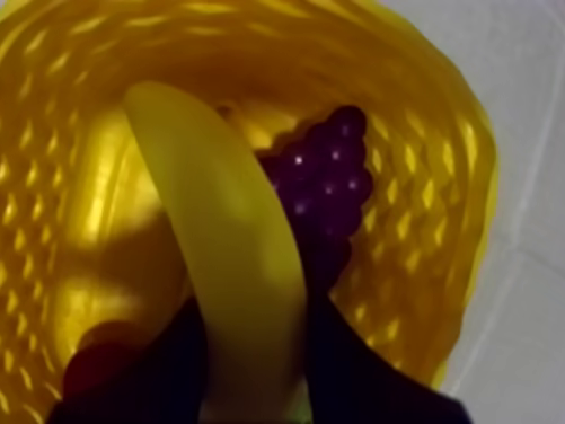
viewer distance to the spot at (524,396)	28.7 centimetres
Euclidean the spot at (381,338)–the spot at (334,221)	5.6 centimetres
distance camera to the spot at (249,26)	16.0 centimetres
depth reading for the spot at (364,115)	19.2 centimetres
